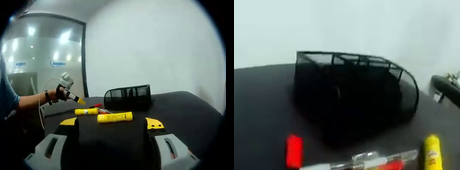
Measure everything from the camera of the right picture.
<question>So how far away from us is point [400, 24] in this picture? Use mm. Format: JSON</question>
<answer>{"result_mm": 727}</answer>
<question>Compute the depth of the red-capped black pen seen at [292, 159] in camera coordinates. Use mm. Format: JSON</question>
<answer>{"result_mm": 154}</answer>
<question>How far away from the viewer does point [315, 1] sit? Use mm. Format: JSON</question>
<answer>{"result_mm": 473}</answer>
<question>Point [421, 163] is how far from the camera? Use mm. Format: JSON</question>
<answer>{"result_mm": 226}</answer>
